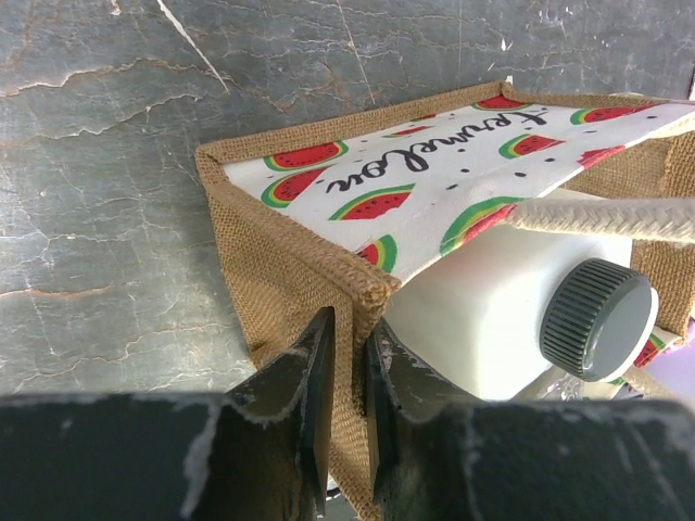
Q: How far away is the cream loop handle at (x=608, y=217) from the hand's fingertips?
A: 85mm
Q: Is 100mm more than the distance from the fingertips to the white bottle at (x=489, y=315)? (Y/N)
A: Y
